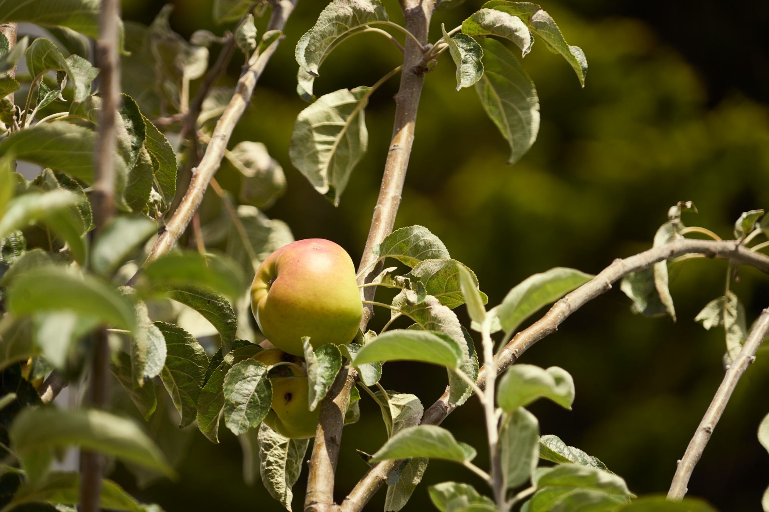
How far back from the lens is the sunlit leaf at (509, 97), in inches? 26.7in.
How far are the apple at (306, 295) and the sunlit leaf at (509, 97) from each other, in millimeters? 234mm.
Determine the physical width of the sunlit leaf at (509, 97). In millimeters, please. 40mm.
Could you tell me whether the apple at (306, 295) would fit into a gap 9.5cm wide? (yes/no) Yes.
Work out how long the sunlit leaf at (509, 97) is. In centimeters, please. 8.7cm.
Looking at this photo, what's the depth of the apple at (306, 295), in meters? 0.554m.
